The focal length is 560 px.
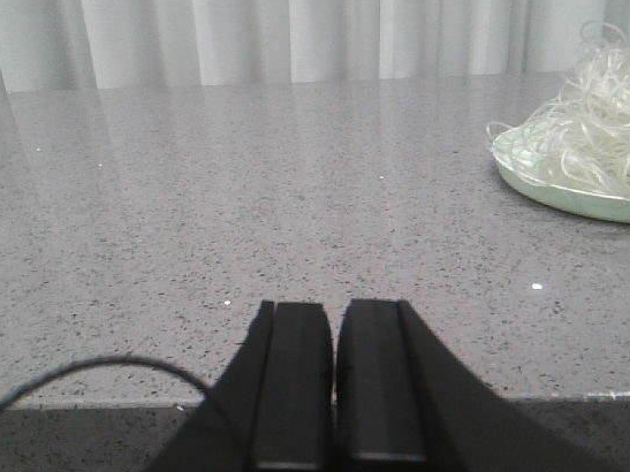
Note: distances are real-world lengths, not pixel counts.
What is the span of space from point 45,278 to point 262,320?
27.6cm

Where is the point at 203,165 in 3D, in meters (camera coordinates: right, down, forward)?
(-0.101, -0.064, 0.512)

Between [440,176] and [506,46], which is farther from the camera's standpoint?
[506,46]

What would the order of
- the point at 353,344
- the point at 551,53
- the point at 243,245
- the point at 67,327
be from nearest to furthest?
the point at 353,344, the point at 67,327, the point at 243,245, the point at 551,53

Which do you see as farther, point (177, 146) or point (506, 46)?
point (506, 46)

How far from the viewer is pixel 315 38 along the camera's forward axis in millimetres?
808

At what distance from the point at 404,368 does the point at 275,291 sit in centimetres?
21.8

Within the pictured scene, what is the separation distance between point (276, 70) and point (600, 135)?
1.856 ft

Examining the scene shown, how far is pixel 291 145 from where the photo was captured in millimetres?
551

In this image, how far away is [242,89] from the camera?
81.2 cm

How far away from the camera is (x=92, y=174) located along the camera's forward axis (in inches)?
19.94

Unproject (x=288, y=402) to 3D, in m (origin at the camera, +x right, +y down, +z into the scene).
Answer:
(-0.004, 0.024, 0.085)

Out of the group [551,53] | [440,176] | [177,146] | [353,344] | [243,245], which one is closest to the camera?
[353,344]

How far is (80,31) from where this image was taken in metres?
0.832

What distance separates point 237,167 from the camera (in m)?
0.503

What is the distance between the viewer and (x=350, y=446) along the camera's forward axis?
0.261 feet

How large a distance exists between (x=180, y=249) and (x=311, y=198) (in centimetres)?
11.1

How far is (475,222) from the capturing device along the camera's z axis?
0.373 meters

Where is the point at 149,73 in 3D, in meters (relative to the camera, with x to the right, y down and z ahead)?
(-0.248, -0.245, 0.850)

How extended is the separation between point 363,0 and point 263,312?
0.755m

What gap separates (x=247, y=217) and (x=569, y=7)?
602 millimetres

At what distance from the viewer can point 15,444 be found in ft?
0.811
